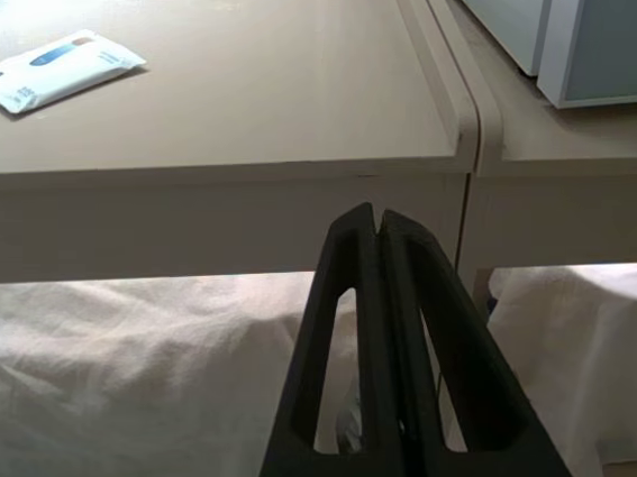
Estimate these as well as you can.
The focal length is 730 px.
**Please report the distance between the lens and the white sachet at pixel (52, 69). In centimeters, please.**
60.5 cm

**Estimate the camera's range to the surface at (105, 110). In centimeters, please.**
55.9 cm

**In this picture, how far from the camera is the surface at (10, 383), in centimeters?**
78.2 cm

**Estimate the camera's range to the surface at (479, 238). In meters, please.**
0.557 m

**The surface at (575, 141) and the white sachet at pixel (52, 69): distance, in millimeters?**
414 mm

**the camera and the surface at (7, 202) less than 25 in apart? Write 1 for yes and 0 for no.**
1

